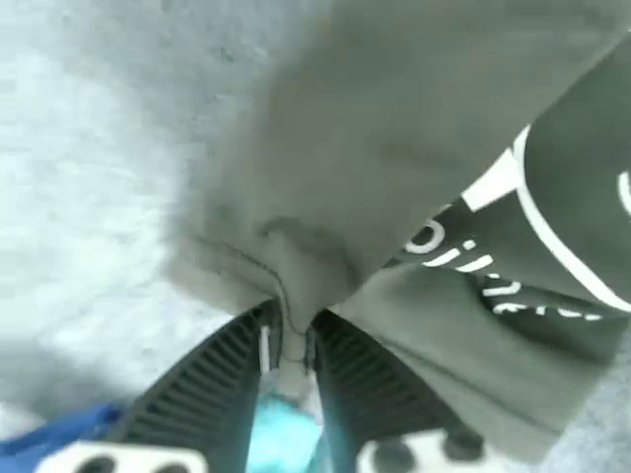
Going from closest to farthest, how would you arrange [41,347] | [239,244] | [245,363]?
[245,363]
[239,244]
[41,347]

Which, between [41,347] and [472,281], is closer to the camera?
[472,281]

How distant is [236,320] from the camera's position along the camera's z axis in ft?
0.394

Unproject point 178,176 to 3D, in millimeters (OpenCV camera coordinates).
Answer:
(-45, -20, 148)

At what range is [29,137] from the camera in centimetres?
14.3

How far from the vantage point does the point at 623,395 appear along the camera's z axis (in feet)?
0.597

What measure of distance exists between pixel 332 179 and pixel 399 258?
3.4cm

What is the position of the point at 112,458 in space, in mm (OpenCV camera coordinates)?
(-32, 35, 71)

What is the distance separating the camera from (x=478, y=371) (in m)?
0.162

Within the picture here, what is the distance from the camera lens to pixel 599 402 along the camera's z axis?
0.184m

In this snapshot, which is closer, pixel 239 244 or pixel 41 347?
pixel 239 244

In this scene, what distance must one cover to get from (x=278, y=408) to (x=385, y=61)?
0.127 metres

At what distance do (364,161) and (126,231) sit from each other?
86 millimetres

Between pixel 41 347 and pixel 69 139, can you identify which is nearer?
pixel 69 139

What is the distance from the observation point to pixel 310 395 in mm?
174

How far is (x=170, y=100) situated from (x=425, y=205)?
3.36 inches

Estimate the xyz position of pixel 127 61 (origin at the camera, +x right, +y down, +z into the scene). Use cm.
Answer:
(-5.5, -5.2, 13.3)

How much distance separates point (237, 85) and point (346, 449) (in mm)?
105

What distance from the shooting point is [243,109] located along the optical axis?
13.8 centimetres

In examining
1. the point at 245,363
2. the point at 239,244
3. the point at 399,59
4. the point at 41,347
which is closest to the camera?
the point at 245,363

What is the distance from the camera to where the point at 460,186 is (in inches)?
5.37

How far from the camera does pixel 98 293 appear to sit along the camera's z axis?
0.546ft
